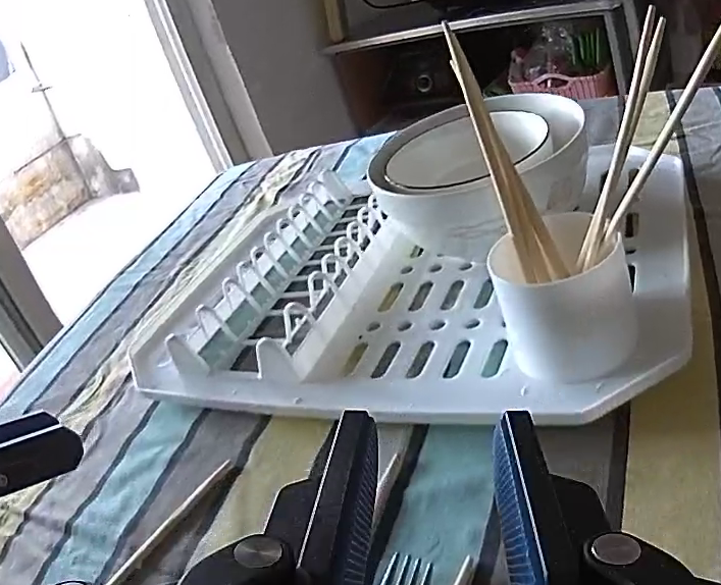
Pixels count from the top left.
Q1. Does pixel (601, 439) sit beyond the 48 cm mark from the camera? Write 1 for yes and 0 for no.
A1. 0

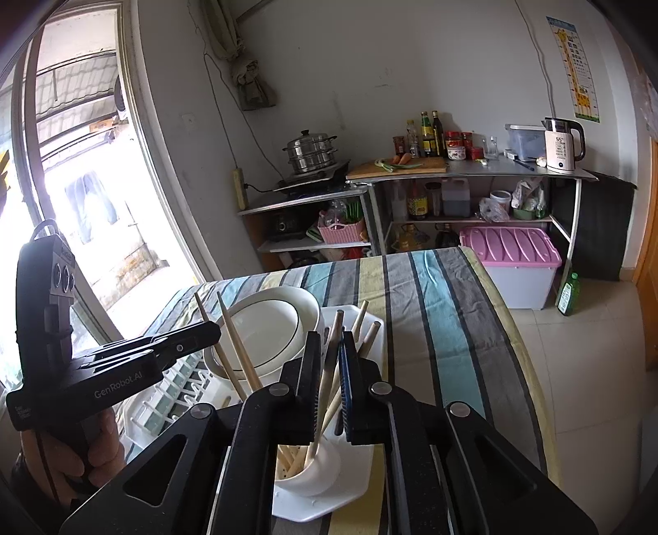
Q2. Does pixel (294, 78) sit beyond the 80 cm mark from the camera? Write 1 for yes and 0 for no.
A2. 1

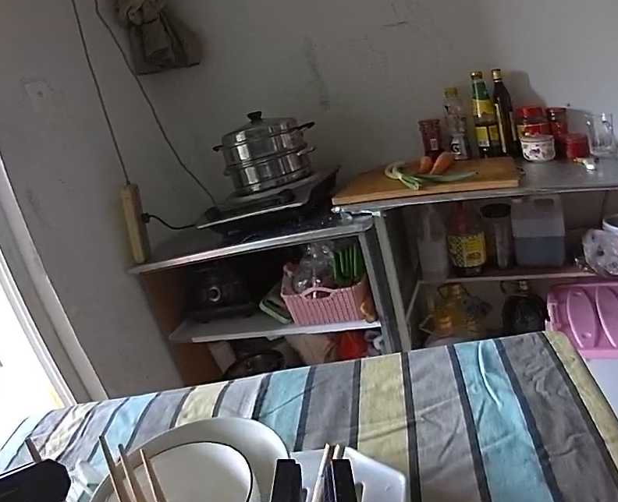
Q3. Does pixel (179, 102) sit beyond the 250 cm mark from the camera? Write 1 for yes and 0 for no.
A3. 0

